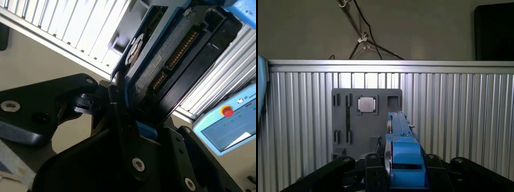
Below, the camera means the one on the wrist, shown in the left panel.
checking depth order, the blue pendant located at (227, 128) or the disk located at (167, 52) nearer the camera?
That would be the disk.

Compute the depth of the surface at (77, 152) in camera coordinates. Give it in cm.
About 6 cm.

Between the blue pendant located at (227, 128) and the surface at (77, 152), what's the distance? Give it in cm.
approx 61 cm

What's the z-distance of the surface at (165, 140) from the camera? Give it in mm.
Close to 94 mm.

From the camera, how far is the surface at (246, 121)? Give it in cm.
The camera is 53 cm from the surface at (246, 121).

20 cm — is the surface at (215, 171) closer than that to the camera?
yes

